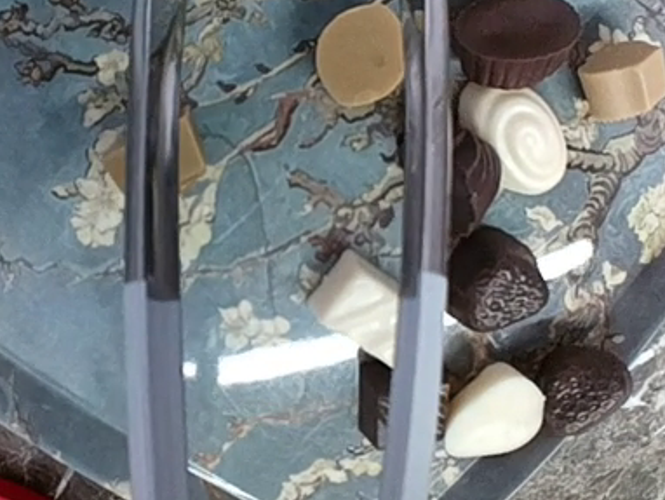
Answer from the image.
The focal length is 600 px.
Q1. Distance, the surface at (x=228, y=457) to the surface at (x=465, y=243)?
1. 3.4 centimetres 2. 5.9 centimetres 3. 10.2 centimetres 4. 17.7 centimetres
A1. 3

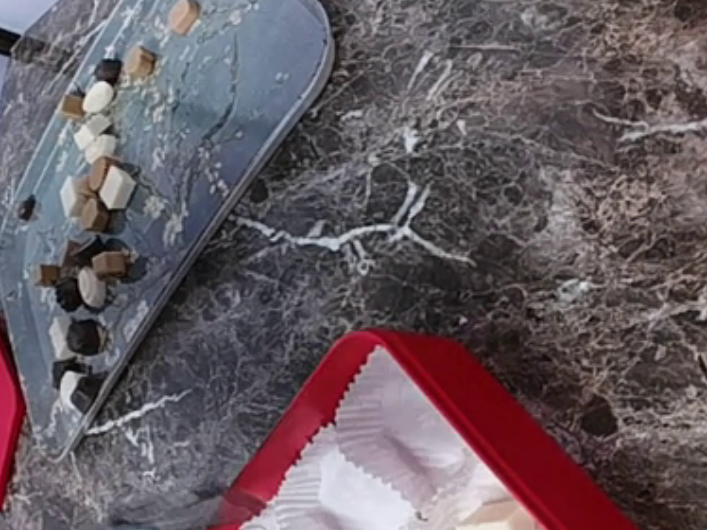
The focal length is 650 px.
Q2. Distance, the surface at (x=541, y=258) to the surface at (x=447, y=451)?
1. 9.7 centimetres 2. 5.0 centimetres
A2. 1

